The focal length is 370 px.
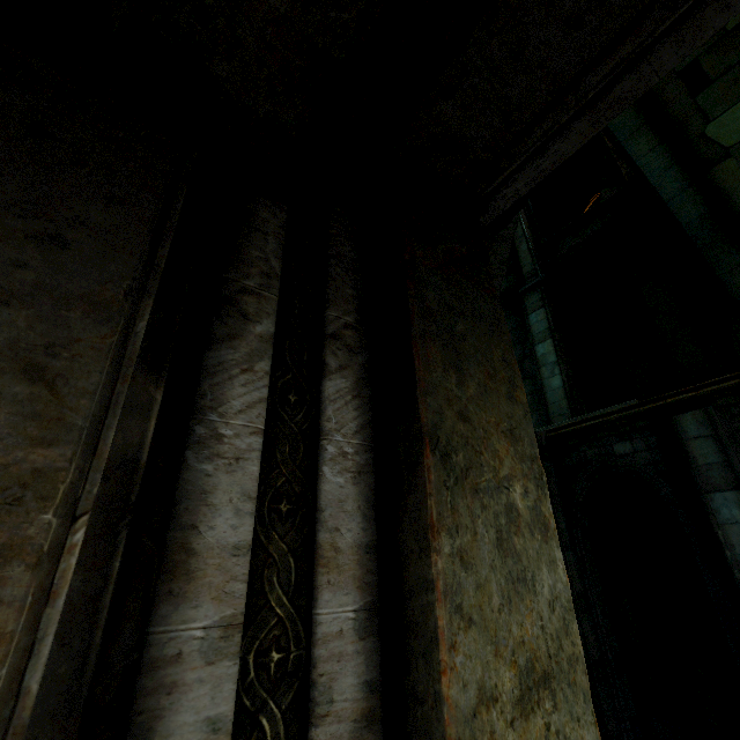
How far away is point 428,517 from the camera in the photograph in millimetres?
1030

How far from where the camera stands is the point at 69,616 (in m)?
0.72

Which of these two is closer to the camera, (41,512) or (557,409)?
(41,512)

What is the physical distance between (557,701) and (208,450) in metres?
1.18

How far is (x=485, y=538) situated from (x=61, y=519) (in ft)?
3.36

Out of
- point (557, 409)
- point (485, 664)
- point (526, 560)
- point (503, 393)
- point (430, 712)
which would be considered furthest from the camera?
point (557, 409)

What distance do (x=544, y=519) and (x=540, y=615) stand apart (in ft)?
0.98

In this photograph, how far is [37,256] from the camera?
808mm

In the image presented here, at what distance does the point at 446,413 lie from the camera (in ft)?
4.00

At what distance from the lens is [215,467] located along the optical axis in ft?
3.18

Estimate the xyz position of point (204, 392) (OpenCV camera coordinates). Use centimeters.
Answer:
(-46, 6, 103)

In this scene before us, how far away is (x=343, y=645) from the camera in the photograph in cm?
98

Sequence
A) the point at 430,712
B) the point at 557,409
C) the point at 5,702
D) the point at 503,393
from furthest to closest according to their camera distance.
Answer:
1. the point at 557,409
2. the point at 503,393
3. the point at 430,712
4. the point at 5,702

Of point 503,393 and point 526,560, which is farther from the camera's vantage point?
point 503,393

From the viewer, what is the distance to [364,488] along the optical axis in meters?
1.20

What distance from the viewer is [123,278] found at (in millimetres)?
893

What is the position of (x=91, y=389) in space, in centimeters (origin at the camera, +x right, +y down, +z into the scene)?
(-58, 4, 77)

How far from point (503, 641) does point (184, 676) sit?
2.58 feet

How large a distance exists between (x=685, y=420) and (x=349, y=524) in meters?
7.17

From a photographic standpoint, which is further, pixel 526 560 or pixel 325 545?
pixel 526 560

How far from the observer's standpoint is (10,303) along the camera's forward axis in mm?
747

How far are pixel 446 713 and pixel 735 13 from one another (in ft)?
8.16

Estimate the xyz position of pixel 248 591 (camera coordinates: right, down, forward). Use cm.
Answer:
(-31, 56, 94)
